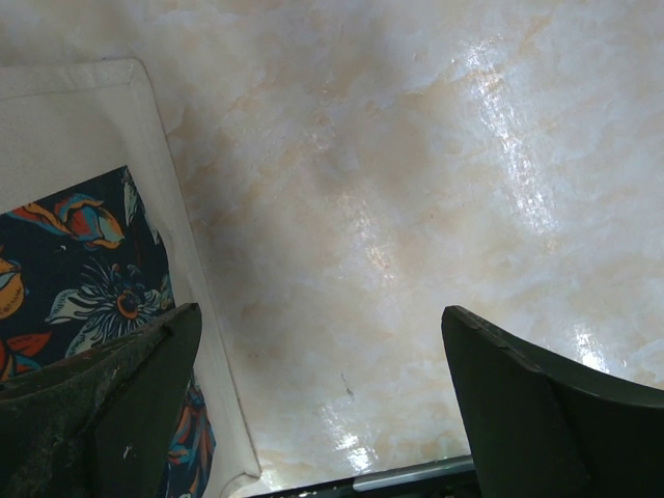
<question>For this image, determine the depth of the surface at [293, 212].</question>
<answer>~252 millimeters</answer>
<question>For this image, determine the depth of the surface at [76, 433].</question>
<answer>~75 millimeters</answer>
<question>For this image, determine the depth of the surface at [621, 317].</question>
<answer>~244 millimeters</answer>
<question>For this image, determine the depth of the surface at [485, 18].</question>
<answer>~193 millimeters</answer>
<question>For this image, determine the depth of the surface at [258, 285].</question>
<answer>~279 millimeters</answer>
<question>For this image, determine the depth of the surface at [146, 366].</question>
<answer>~103 millimeters</answer>
